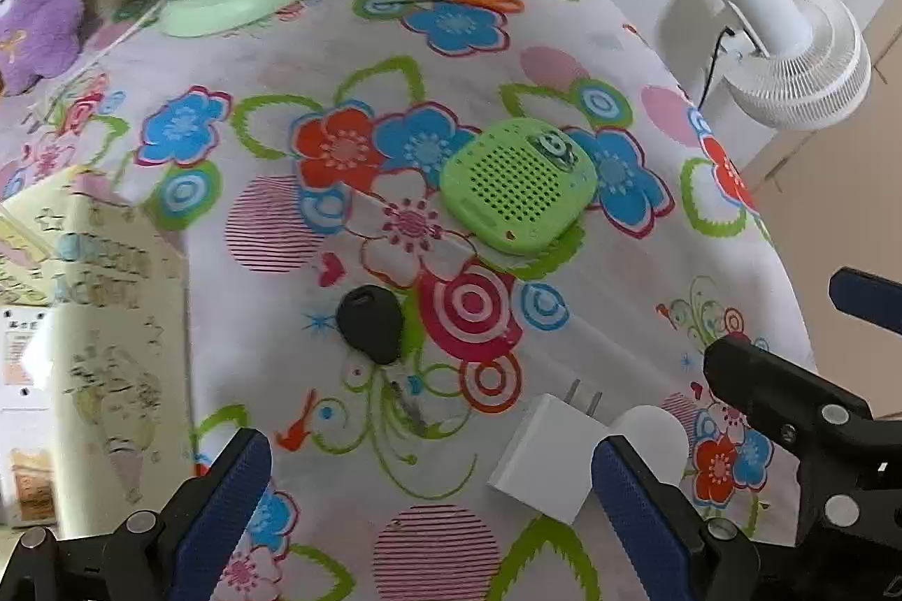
Q1. Keeping the black key fob visible while masking the lime-green perforated speaker, from which side of the image should a card slide in: right or left? Answer in JSON.
A1. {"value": "right"}

Q2. Reading the image line by line, starting at the top like a page of text, which of the square white plug adapter or the black key fob comes earlier? Answer in JSON.
A2. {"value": "the black key fob"}

Q3. For the sentence 'the black key fob is ___ than the lime-green perforated speaker', which word would give a correct statement, smaller or bigger? Answer in JSON.
A3. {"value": "smaller"}

Q4. Which side edge, right or left, could the pale yellow patterned fabric bin at (96, 275) reach only after the longer sideways trip? Answer in JSON.
A4. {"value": "right"}

Q5. If the lime-green perforated speaker were turned to face away from the black key fob, which way would it face in the image, right or left? Answer in JSON.
A5. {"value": "right"}

